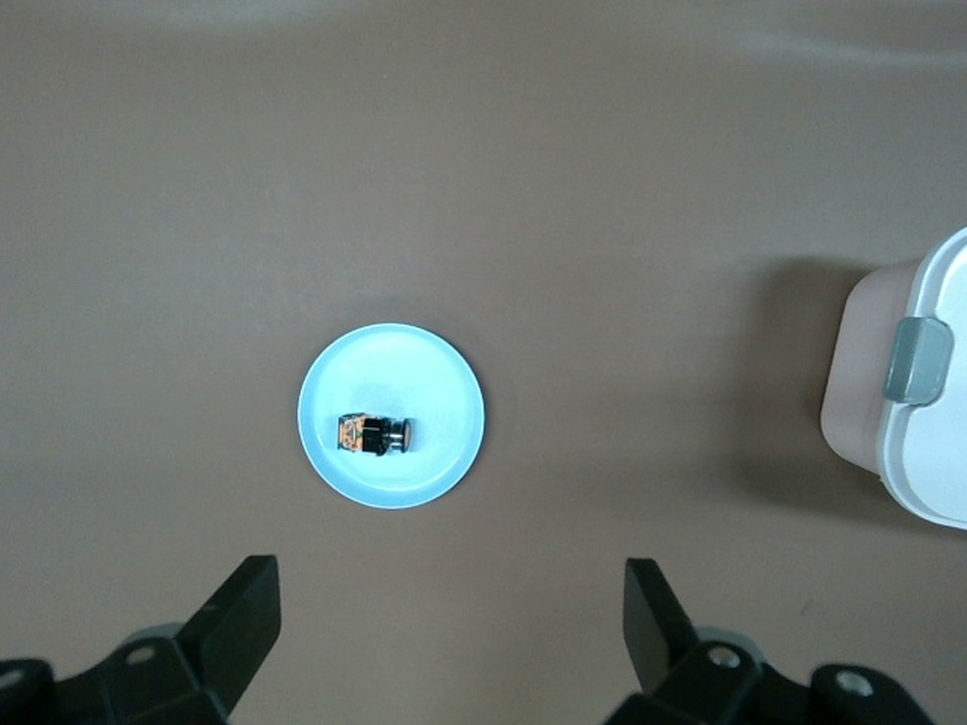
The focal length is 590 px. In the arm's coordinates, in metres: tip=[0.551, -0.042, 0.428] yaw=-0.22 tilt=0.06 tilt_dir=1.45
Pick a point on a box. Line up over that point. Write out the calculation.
Box: pixel (922, 393)
Where the gripper would land: (481, 418)
Offset right in the image ≈ 0.336 m
Offset up in the image ≈ 0.030 m
Image right, in the arm's axes = (cos(yaw), sin(yaw)) = (cos(-0.22), sin(-0.22)) = (0.976, -0.218)
Image up, in the arm's axes = (-sin(yaw), cos(yaw)) = (0.218, 0.976)
Move = offset right × image right + offset up × image up = 0.336 × (0.976, -0.218) + 0.030 × (0.218, 0.976) = (0.334, -0.044) m
New position = tip + move = (0.551, -0.042) + (0.334, -0.044) = (0.885, -0.086) m
Distance to move = √(0.334² + (-0.044)²) = 0.337 m
Lined up to begin with (within 0.02 m)? 0.337 ≥ 0.02, so no
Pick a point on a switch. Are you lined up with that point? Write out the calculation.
Switch: pixel (376, 435)
Where the gripper would land: (481, 418)
Offset right in the image ≈ -0.101 m
Offset up in the image ≈ -0.013 m
Image right, in the arm's axes = (cos(yaw), sin(yaw)) = (cos(-0.22), sin(-0.22)) = (0.976, -0.218)
Image up, in the arm's axes = (-sin(yaw), cos(yaw)) = (0.218, 0.976)
Move = offset right × image right + offset up × image up = -0.101 × (0.976, -0.218) + (-0.013) × (0.218, 0.976) = (-0.101, 0.009) m
New position = tip + move = (0.551, -0.042) + (-0.101, 0.009) = (0.450, -0.033) m
Distance to move = √((-0.101)² + 0.009²) = 0.101 m
Lined up (within 0.02 m)? 0.101 ≥ 0.02, so no
